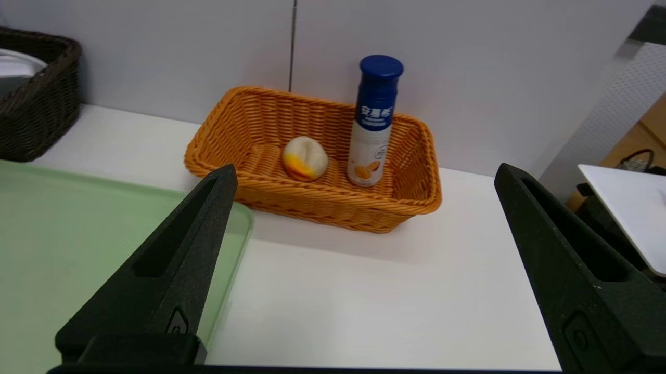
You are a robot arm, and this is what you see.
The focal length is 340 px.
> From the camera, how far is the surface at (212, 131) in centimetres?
about 41.8 cm
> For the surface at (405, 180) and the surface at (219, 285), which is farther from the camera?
the surface at (405, 180)
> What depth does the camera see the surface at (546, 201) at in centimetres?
about 10.4 cm
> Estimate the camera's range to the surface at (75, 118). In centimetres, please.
about 51.5 cm
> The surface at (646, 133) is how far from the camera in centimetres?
about 262.3 cm
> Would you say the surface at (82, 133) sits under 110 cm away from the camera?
yes
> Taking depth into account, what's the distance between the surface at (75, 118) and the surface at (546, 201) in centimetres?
about 63.1 cm
